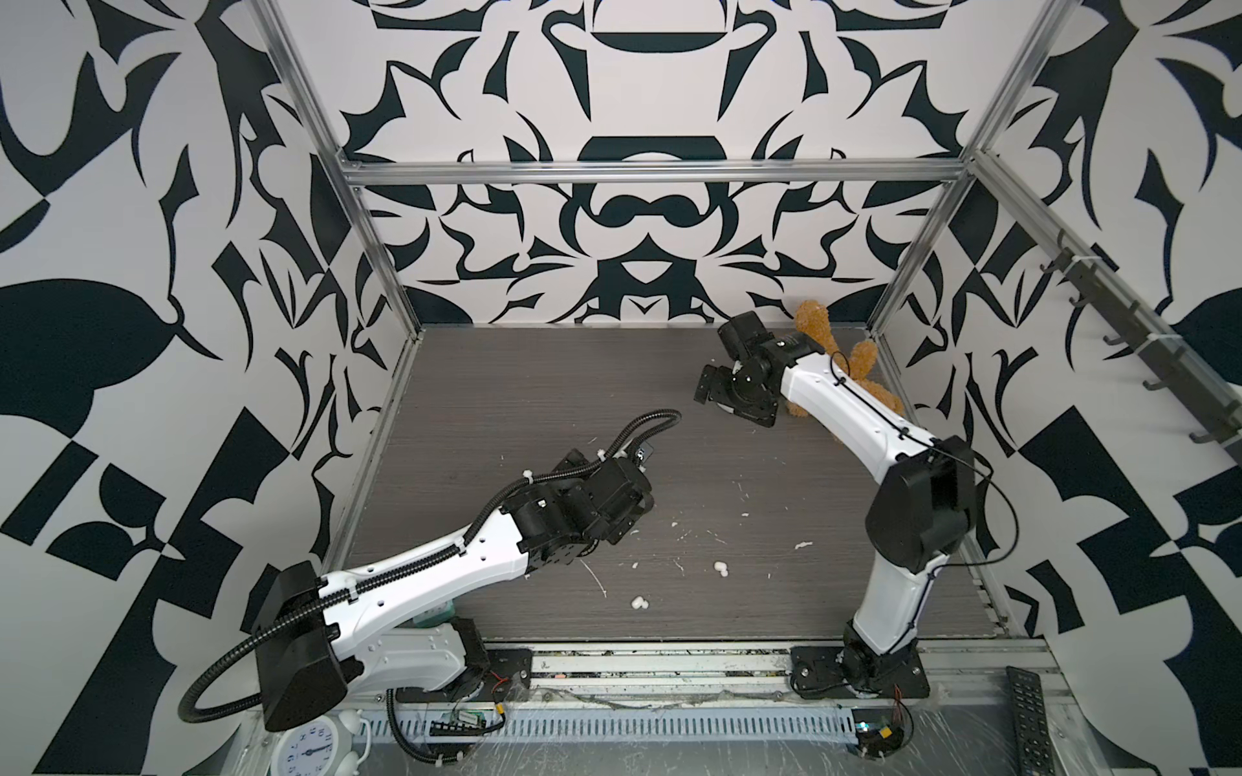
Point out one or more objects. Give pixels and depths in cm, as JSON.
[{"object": "white slotted cable duct", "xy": [517, 723], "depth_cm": 71.9}, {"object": "aluminium mounting rail", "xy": [604, 672], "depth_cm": 76.7}, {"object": "black remote control", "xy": [1034, 756], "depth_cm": 68.6}]
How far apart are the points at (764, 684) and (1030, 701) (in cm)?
38.1
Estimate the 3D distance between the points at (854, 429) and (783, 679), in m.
0.469
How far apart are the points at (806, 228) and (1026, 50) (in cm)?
43.1
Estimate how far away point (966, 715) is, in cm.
72.5
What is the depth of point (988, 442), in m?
0.911
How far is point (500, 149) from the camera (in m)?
0.937
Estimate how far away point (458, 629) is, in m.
0.660
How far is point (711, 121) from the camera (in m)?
0.900
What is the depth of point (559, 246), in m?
1.114
